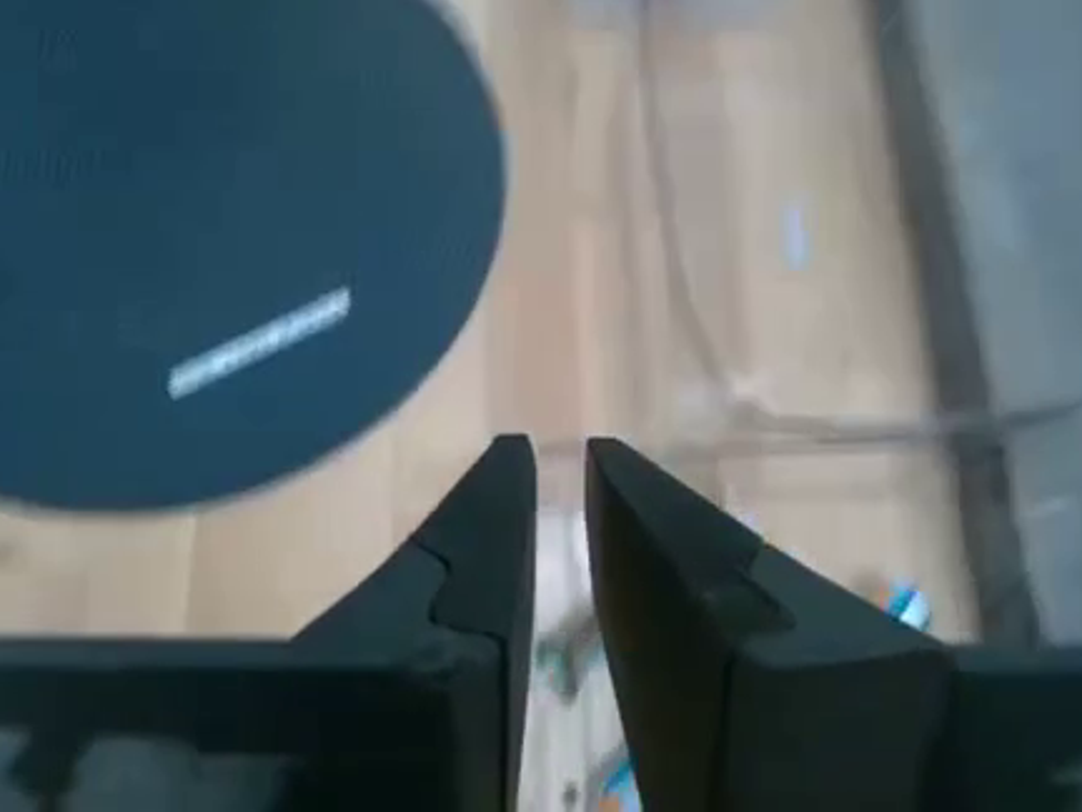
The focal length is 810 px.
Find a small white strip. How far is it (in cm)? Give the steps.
Location: (319, 314)
Edges: (169, 386), (350, 300)
Size in the image = √((350 - 169)² + (386 - 300)²) = 200 px
Actual size ≈ 10.0 cm
Depth = focal length × actual size / size in the image = 810 × 10.0 / 200 = 40.5 cm
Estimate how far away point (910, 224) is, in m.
0.46
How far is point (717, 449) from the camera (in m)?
0.41
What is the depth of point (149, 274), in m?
0.42
